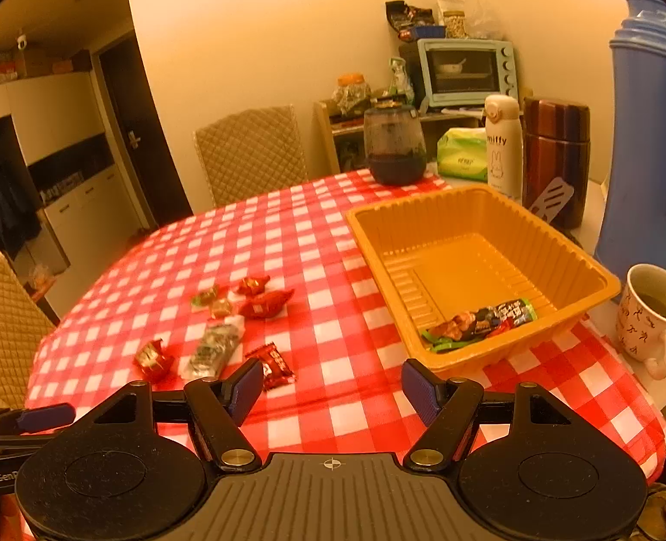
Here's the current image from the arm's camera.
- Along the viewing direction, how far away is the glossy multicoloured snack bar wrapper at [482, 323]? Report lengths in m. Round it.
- I'd say 0.27 m.
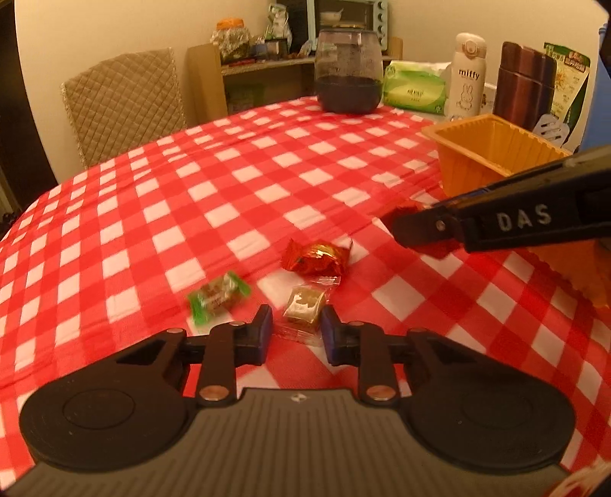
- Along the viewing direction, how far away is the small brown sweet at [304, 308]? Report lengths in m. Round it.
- I'd say 0.14 m.
